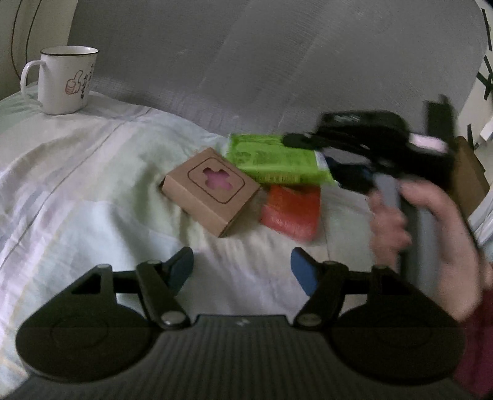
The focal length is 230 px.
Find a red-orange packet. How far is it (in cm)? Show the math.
Position in the image: (292, 212)
Edge pixels: (289, 237), (291, 188)
Apparent span = √((291 − 289)² + (237 − 188)²) = 49 px
True span ≈ 5.1 cm
Distance from the camera = focal length × true span ÷ apparent span = 230 × 5.1 ÷ 49 = 23.9 cm
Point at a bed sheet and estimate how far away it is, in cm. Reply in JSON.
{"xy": [76, 191], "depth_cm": 15.1}
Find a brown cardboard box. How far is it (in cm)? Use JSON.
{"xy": [213, 191], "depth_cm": 18.6}
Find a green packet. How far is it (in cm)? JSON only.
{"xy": [277, 160], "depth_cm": 23.2}
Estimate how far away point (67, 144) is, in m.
0.18
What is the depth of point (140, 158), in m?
0.20
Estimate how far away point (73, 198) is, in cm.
14.5
